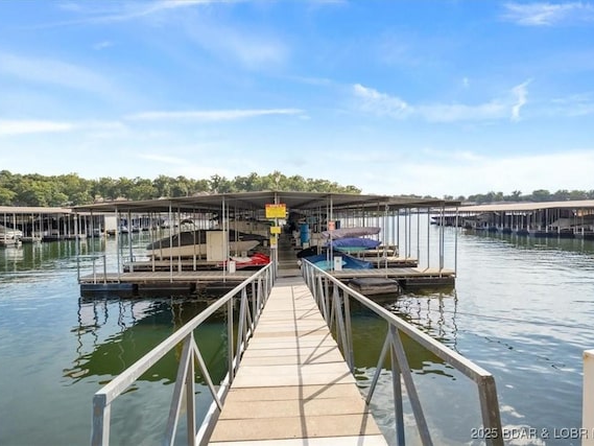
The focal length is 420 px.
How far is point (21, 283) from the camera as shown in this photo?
756 inches

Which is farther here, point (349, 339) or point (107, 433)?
point (349, 339)

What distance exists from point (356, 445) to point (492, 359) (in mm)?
7119

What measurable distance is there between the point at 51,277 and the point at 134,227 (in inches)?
2161

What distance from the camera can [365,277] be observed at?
1551cm

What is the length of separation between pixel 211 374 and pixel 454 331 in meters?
6.69

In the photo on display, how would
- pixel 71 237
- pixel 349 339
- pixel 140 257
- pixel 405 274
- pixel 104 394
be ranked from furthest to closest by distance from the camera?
pixel 71 237
pixel 140 257
pixel 405 274
pixel 349 339
pixel 104 394

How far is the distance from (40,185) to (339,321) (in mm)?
79943

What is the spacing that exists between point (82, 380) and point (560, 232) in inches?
2103

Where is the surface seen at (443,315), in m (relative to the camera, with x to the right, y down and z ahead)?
(4.50, 2.87, 13.16)

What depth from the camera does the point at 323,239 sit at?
2369 cm

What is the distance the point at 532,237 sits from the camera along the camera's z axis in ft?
161

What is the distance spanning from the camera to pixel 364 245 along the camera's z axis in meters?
19.1

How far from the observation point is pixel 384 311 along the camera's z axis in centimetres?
366

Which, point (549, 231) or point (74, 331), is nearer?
point (74, 331)

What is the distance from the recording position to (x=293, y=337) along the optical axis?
21.6ft

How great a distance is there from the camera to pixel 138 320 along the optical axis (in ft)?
43.1

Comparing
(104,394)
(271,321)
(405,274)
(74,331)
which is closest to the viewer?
(104,394)

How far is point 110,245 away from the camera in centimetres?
4190

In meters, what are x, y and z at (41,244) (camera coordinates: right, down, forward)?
(-25.48, 2.19, 41.44)

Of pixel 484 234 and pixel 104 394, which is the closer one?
pixel 104 394

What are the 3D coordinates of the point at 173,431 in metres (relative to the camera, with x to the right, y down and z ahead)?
(-0.73, 1.24, 2.48)

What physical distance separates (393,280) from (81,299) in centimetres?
1148
